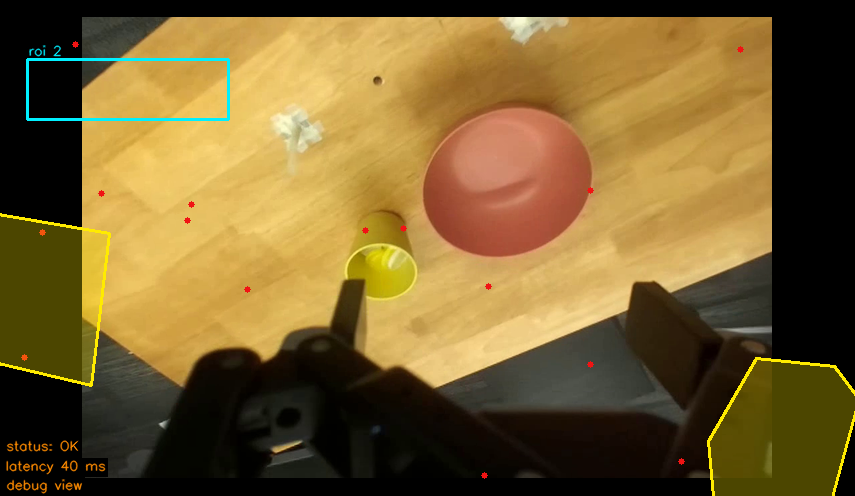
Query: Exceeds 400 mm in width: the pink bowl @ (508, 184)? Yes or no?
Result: no
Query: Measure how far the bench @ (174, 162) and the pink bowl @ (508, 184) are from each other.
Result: approx. 369 mm
